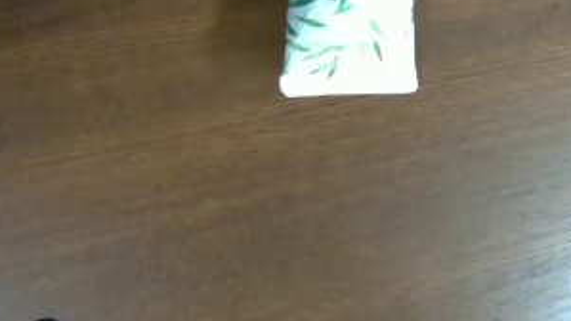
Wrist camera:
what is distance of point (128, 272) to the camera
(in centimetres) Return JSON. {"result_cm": 31.2}
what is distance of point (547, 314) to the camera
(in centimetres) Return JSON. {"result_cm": 33.1}
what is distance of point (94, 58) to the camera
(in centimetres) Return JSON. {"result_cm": 29.6}
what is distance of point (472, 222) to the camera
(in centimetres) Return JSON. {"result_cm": 32.0}
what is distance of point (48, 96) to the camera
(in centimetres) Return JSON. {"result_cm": 29.8}
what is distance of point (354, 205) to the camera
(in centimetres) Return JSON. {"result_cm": 31.5}
